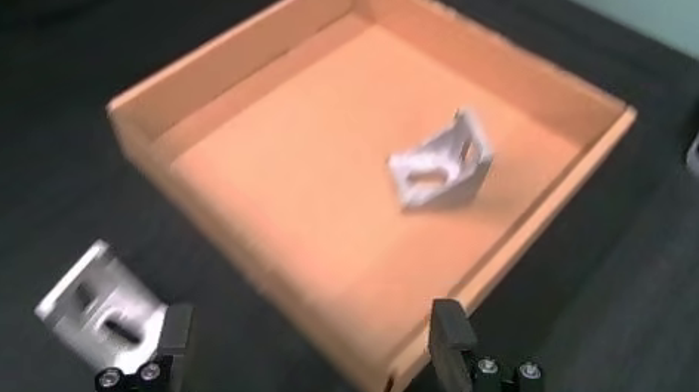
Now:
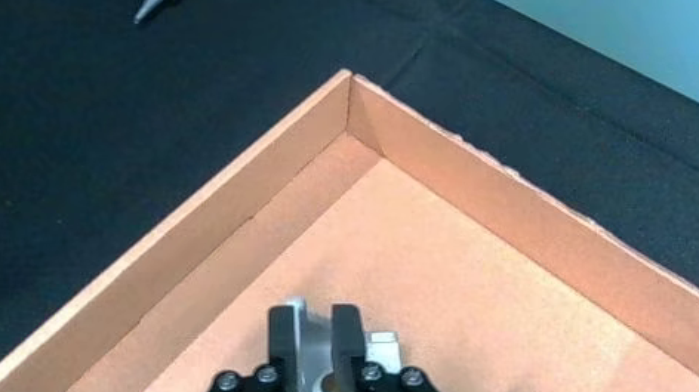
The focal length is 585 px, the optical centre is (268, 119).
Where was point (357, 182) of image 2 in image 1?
[357, 38]
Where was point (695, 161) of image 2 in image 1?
[583, 39]
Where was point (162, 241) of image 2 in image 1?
[236, 37]
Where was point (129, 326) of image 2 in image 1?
[210, 95]
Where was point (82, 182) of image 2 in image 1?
[177, 31]
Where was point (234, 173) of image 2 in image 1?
[281, 7]
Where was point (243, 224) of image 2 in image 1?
[282, 54]
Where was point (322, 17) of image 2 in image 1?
out of view
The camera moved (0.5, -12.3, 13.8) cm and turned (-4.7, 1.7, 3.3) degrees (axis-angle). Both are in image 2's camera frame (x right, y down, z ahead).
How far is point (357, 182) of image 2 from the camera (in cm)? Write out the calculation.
Match in image 1: (357, 38)
Lens distortion: small
Without the rotation = (357, 38) rotated by (4.7, -1.7, -3.3) degrees = (334, -16)
Parallax in y = -16 − 182 = -198 px
Pixels from centre = -16 − 119 = -135 px
Depth = (focal length × move down − pixels from centre × move ahead) ÷ parallax = (585 × (-12.3) − (-135) × 13.8) ÷ (-198) = (-7195.5 − (-1863)) ÷ (-198) = -5332.5 ÷ (-198) = 26.9 cm
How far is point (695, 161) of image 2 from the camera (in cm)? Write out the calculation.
Match in image 1: (583, 39)
Lens distortion: small
Without the rotation = (583, 39) rotated by (4.7, -1.7, -3.3) degrees = (559, -27)
Parallax in y = -27 − 161 = -188 px
Pixels from centre = -27 − 119 = -146 px
Depth = (focal length × move down − pixels from centre × move ahead) ÷ parallax = (585 × (-12.3) − (-146) × 13.8) ÷ (-188) = (-7195.5 − (-2014.8)) ÷ (-188) = -5180.7 ÷ (-188) = 27.6 cm
